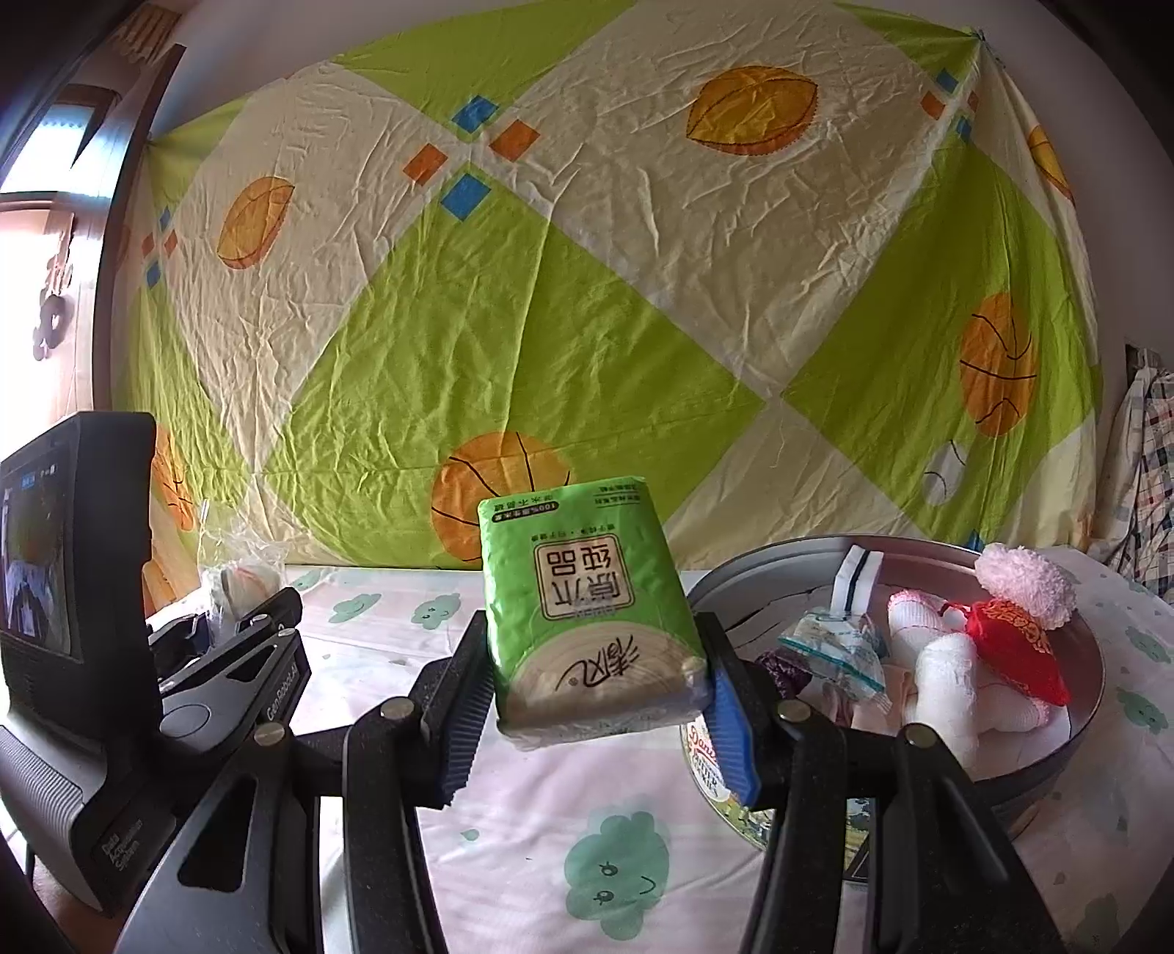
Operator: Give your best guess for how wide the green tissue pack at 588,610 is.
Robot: 4.7 cm
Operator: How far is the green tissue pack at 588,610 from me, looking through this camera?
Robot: 10.2 cm
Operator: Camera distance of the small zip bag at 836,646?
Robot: 18.9 cm
